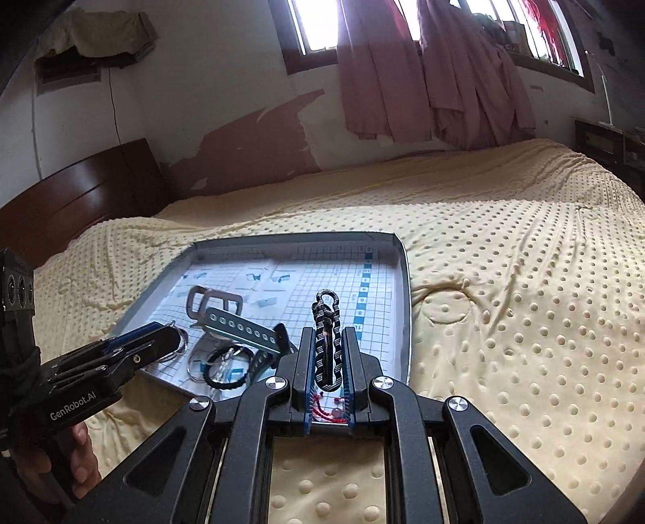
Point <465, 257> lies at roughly 0.272 metres from the camera.
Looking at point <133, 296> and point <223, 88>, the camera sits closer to point <133, 296>.
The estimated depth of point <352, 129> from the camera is 0.896 metres.
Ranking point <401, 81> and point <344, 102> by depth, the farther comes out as point <344, 102>.
